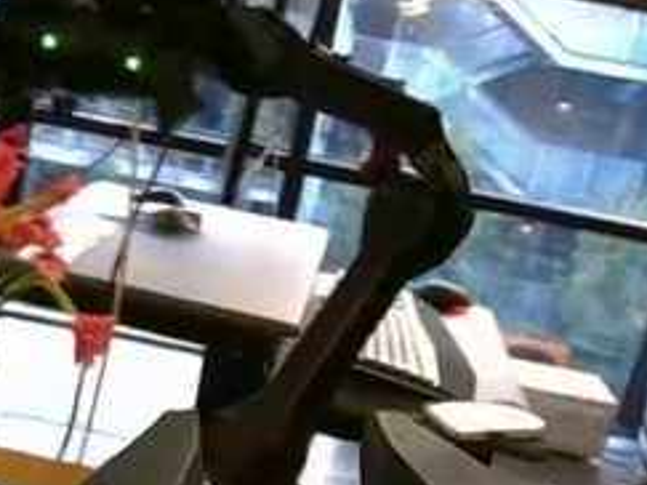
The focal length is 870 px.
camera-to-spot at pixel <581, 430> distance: 3.5 meters
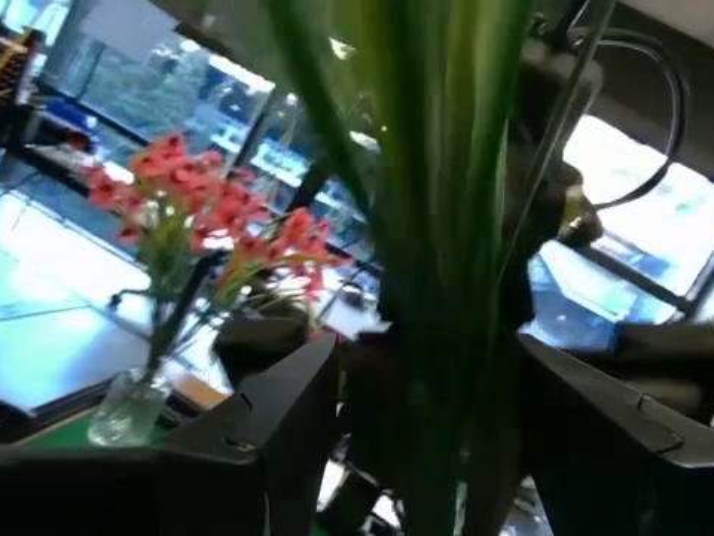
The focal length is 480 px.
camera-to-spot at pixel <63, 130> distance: 2.3 meters
